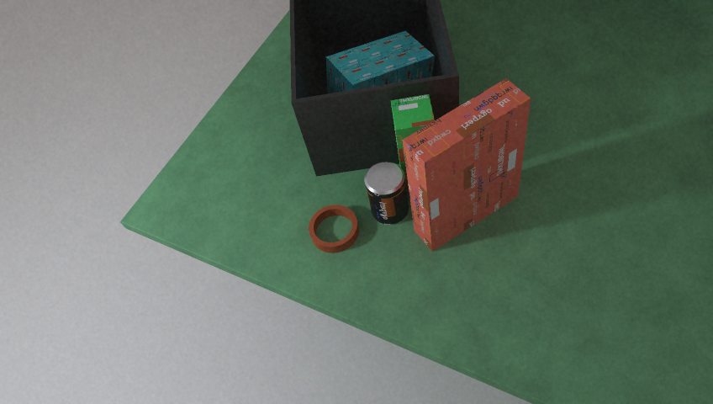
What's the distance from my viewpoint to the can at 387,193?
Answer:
It's roughly 105.9 cm from the lens.
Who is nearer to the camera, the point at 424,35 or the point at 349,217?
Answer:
The point at 349,217 sits closer.
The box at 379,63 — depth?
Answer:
Maybe 122.8 cm.
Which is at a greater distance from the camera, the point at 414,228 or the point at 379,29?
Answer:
It would be the point at 379,29.
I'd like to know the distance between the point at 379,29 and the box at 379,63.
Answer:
23.8 cm or so.
